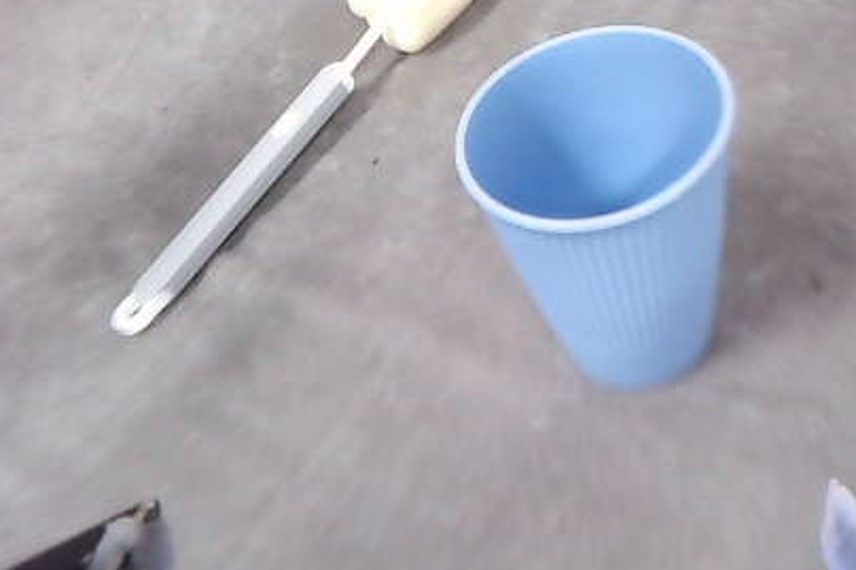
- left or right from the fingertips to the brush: left
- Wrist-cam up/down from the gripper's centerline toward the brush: up
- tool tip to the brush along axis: 36.6 cm
